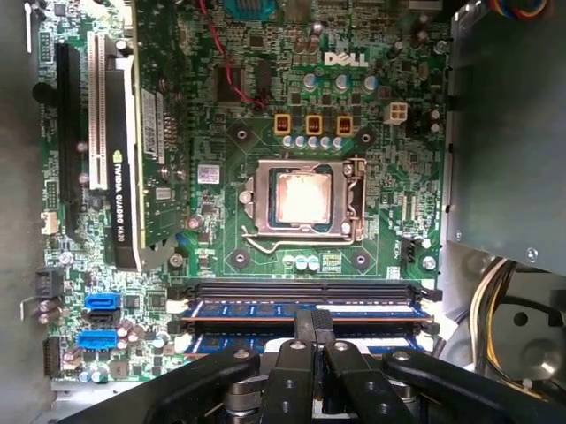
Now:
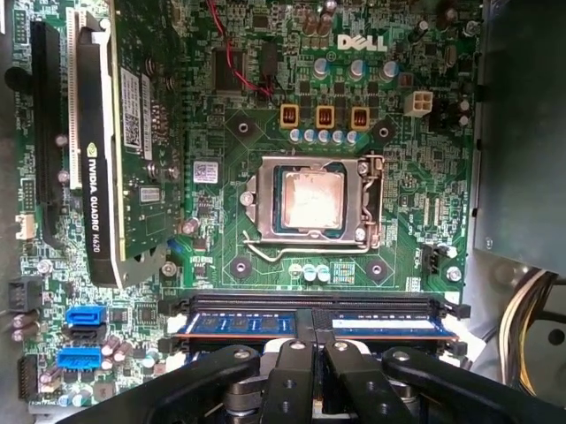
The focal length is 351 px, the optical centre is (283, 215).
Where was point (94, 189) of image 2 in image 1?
[119, 189]
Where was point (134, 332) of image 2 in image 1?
[145, 317]
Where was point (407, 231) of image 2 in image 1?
[387, 226]
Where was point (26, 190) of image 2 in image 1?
[49, 190]
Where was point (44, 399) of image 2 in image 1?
[66, 376]
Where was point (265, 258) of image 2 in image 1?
[262, 250]
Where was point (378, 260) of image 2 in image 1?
[362, 251]
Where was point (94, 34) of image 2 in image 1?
[117, 60]
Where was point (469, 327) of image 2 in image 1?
[444, 311]
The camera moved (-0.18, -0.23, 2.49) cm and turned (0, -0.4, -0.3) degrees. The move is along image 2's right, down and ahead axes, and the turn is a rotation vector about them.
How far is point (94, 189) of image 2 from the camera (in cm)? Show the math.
In image 1: (119, 189)
Lens distortion: small
Without the rotation = (119, 189) rotated by (0, 0.4, 0.3) degrees = (122, 188)
Parallax in x = 122 - 94 = 28 px
Pixels from centre = 122 - 283 = -161 px
Depth = (focal length * move right - pixels from centre * move ahead) / parallax = (351 * (-0.18) - (-161) * 2.49) / 28 = (-63.18 - (-400.89)) / 28 = 337.71 / 28 = 12.1 cm
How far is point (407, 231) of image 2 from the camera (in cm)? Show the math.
In image 1: (387, 226)
Lens distortion: small
Without the rotation = (387, 226) rotated by (0, 0.4, 0.3) degrees = (390, 227)
Parallax in x = 390 - 407 = -17 px
Pixels from centre = 390 - 283 = 107 px
Depth = (focal length * move right - pixels from centre * move ahead) / parallax = (351 * (-0.18) - 107 * 2.49) / (-17) = (-63.18 - 266.43) / (-17) = -329.61 / (-17) = 19.4 cm
